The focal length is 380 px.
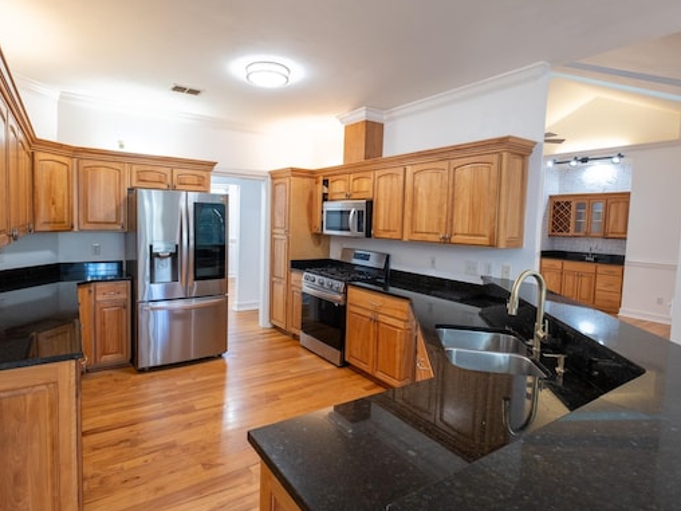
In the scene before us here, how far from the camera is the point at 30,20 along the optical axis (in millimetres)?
2217

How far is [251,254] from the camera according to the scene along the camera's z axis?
630 centimetres

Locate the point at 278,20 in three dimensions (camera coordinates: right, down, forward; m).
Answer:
(-0.39, -1.44, 2.29)

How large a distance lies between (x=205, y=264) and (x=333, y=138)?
2356 mm

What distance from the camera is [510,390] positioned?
1.44 meters

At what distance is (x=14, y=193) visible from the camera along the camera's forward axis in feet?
6.90

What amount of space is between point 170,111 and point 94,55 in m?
1.45

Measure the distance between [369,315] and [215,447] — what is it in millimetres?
1717

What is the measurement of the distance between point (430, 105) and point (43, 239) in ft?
13.4

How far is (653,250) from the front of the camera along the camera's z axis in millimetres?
6304

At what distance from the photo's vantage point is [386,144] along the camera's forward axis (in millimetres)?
4342

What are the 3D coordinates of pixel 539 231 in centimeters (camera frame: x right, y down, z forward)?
(157, -20, 321)

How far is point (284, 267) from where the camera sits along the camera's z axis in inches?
191

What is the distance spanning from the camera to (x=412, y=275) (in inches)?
162

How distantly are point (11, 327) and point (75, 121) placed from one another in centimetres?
269

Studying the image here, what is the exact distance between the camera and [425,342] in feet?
6.57

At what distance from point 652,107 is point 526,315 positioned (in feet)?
20.1

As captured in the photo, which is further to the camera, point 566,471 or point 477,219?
point 477,219

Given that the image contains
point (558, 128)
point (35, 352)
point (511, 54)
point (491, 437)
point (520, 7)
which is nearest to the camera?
point (491, 437)

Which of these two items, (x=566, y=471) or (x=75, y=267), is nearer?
(x=566, y=471)

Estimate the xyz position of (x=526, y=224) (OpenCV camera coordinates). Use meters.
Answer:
(1.50, -0.26, 3.27)

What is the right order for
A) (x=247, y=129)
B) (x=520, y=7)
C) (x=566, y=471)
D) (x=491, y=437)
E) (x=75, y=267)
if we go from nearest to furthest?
(x=566, y=471) < (x=491, y=437) < (x=520, y=7) < (x=75, y=267) < (x=247, y=129)

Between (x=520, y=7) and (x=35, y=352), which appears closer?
(x=35, y=352)
